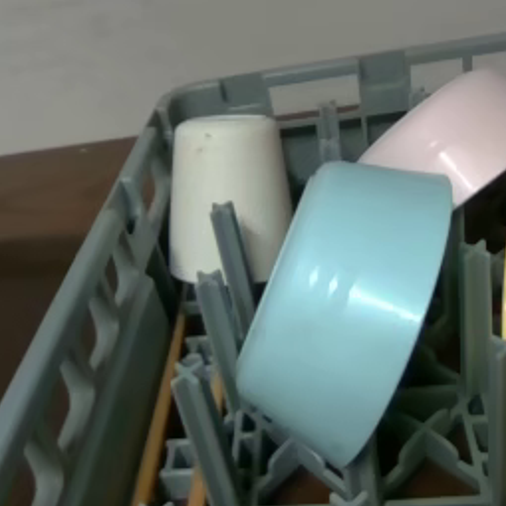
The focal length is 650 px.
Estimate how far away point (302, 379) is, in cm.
21.1
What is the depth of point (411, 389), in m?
0.29
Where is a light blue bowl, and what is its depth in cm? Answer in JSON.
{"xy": [338, 320], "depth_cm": 20.5}
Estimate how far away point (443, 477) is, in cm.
25.5
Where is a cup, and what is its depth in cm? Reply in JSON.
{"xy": [461, 137], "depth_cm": 28.8}
